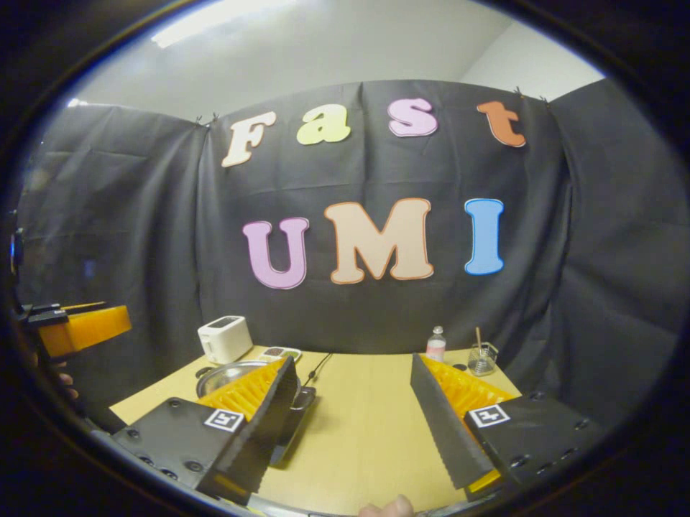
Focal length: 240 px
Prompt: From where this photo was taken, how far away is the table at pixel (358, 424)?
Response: 42.2 centimetres

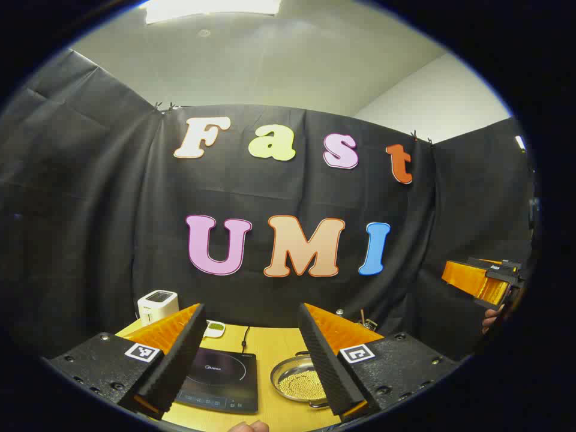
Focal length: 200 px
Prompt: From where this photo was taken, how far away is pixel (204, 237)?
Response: 75.6 centimetres

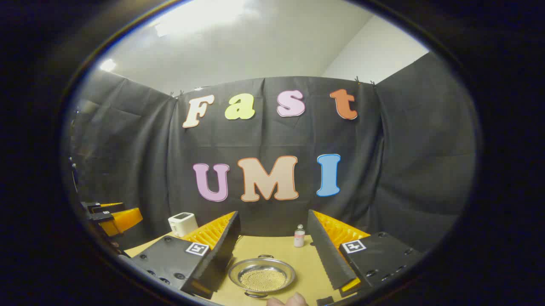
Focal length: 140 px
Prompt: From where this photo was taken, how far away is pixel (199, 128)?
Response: 86.9 centimetres

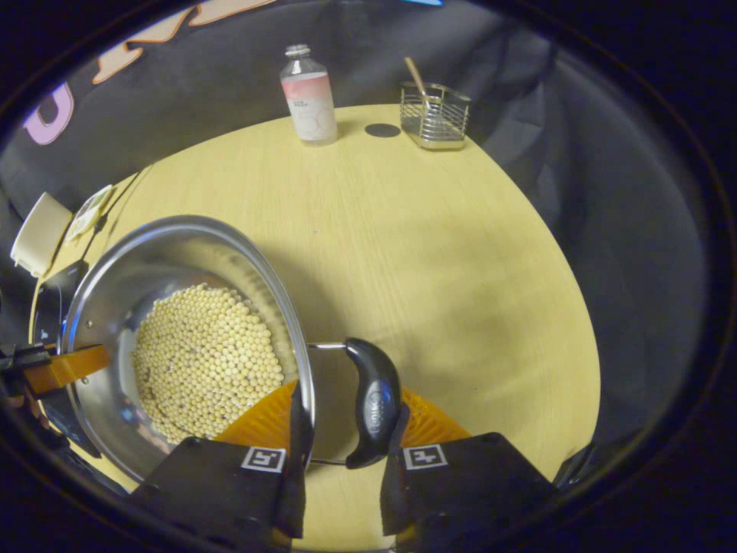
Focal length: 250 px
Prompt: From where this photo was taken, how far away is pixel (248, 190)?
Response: 26.3 centimetres

